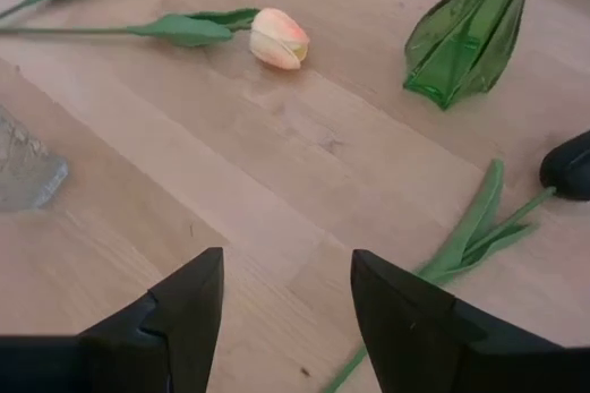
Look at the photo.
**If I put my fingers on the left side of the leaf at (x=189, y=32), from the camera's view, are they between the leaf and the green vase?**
no

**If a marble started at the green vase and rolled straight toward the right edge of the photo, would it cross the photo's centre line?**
no

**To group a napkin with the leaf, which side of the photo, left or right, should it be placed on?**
left

